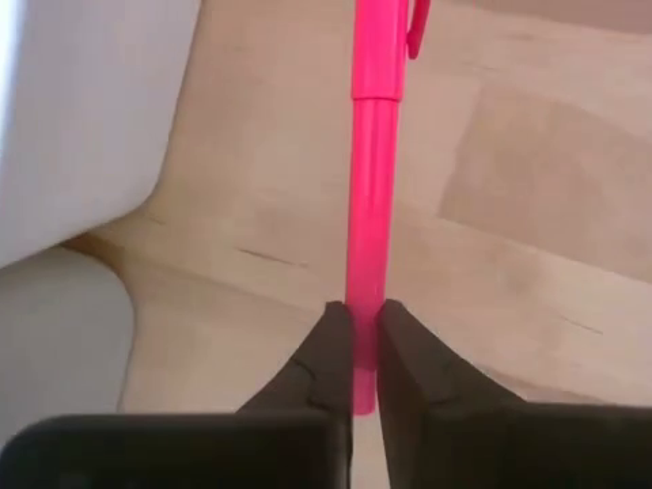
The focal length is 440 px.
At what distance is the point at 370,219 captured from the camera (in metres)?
0.126

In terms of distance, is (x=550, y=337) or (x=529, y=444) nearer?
(x=529, y=444)

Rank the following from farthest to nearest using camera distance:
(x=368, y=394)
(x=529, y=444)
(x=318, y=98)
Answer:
(x=318, y=98) > (x=368, y=394) > (x=529, y=444)

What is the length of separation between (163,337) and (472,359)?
0.116 m

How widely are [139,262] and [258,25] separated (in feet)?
0.312

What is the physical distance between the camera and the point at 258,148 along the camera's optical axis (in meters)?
0.154

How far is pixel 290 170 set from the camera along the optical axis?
0.505ft

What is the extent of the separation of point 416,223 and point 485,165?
3.0 centimetres

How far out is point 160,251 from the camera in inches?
6.43

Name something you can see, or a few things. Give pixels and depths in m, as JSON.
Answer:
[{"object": "pink marker", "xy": [370, 177], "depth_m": 0.124}]

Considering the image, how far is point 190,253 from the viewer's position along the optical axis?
0.533 ft

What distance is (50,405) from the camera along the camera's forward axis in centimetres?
11.6

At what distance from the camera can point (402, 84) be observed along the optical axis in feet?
0.394

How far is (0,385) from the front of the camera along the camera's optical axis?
9.8 centimetres

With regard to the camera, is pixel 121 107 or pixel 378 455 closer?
pixel 121 107

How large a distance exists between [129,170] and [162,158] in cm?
2.0

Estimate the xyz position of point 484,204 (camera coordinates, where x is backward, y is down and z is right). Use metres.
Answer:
(-0.150, -0.014, 0.054)

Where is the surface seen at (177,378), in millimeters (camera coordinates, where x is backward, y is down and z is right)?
(-171, 53, -58)
